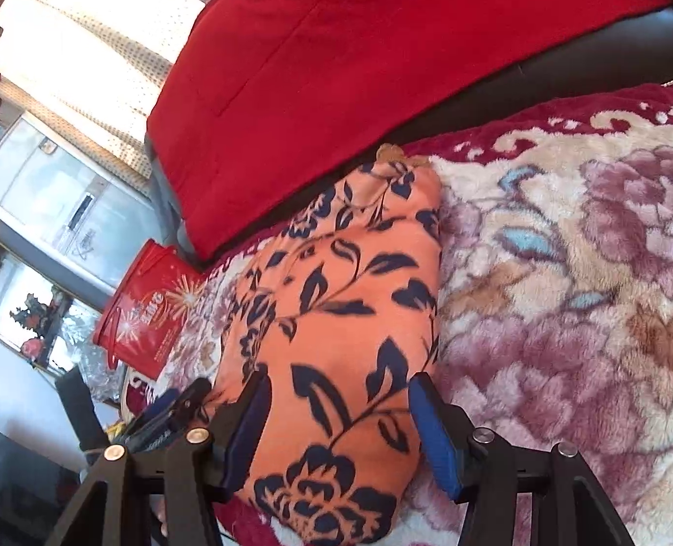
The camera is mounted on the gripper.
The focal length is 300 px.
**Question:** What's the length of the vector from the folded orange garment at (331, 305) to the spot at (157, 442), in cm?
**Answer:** It comes to 17.5cm.

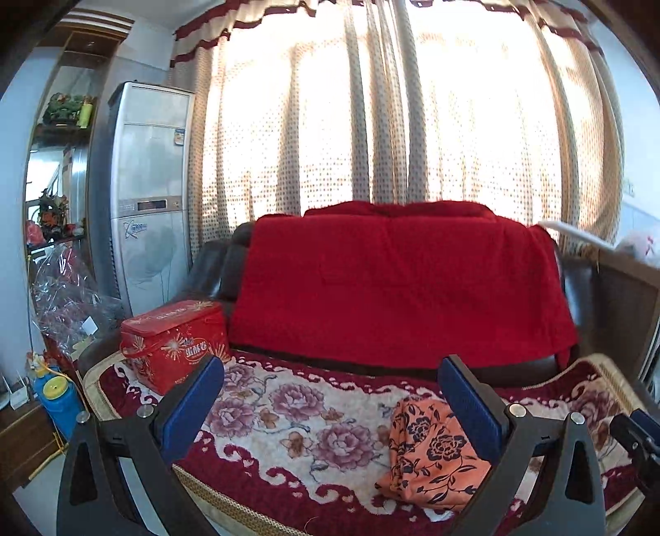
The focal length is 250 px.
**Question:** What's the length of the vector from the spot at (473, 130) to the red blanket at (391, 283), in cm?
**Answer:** It comes to 79.2cm.

